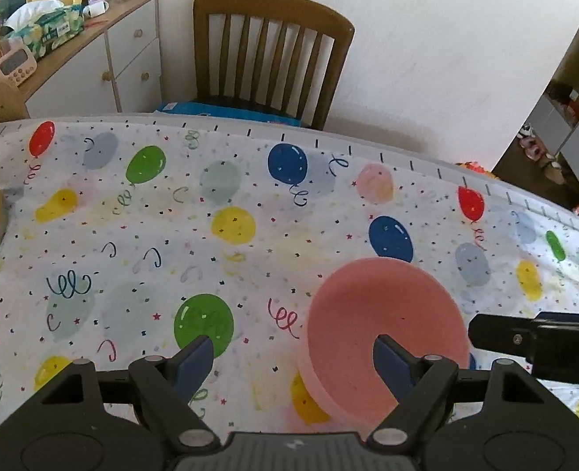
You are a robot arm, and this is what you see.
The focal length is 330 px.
Input: Which one's nearer, the wooden chair at <271, 52> or the pink bowl at <386, 316>?
A: the pink bowl
B: the wooden chair
Output: A
Input: How far is the spot at pixel <139, 339> from where the picture was taken?
A: 11 cm
B: 21 cm
Output: B
Input: depth from camera for the spot at pixel <496, 223>
A: 71 cm
B: 49 cm
C: 33 cm
Output: C
Input: What is the depth value of the spot at pixel <316, 233>?
A: 70 cm
B: 18 cm
C: 29 cm
D: 45 cm
Output: C
Input: 10 cm: is the spot at pixel <225, 379> farther than that from the camera?
A: Yes
B: No
Output: A
Input: Which one's nearer, the spot at pixel <529, 56> or the spot at pixel <325, 334>?
A: the spot at pixel <529, 56>
B: the spot at pixel <325, 334>
Output: B
